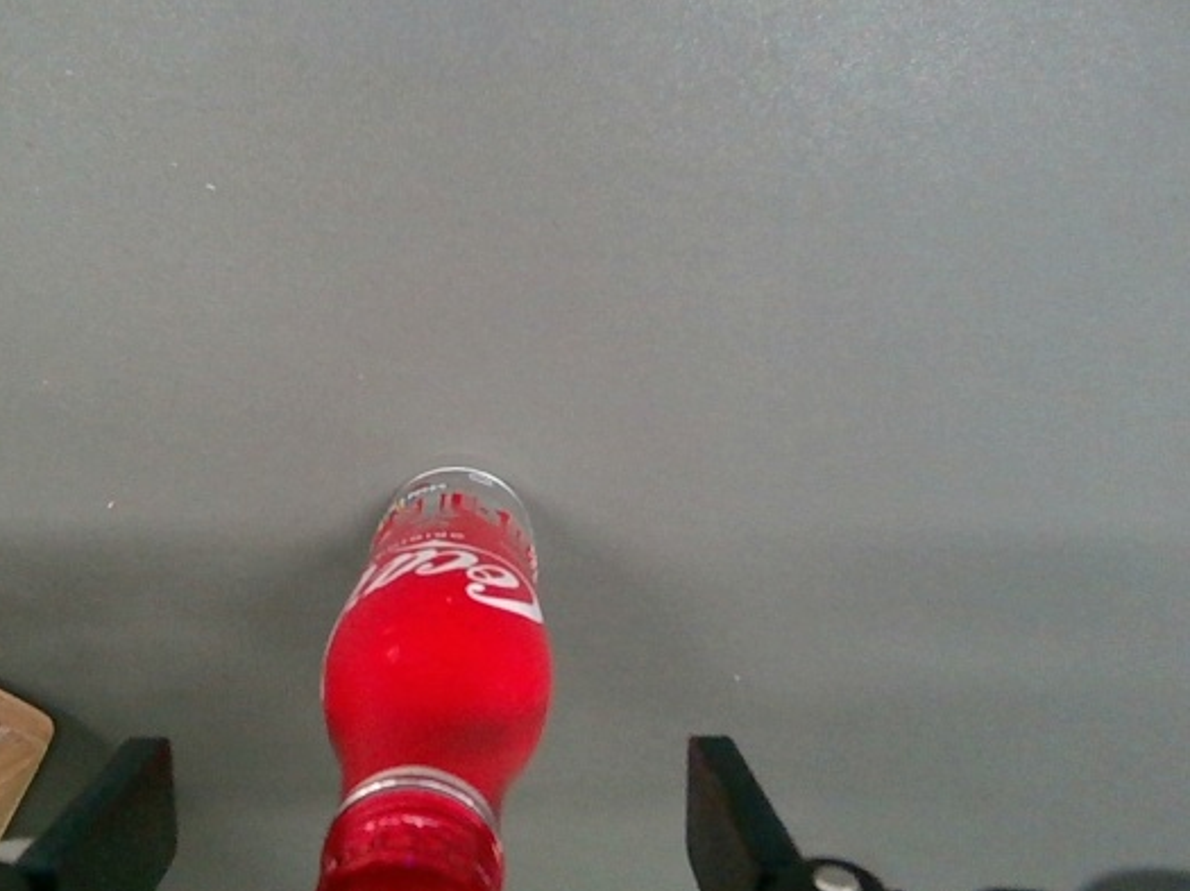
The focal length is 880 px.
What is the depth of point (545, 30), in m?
0.272
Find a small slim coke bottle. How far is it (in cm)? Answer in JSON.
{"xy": [431, 783], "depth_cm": 13.4}
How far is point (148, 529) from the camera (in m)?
0.305
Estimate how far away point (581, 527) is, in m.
0.307
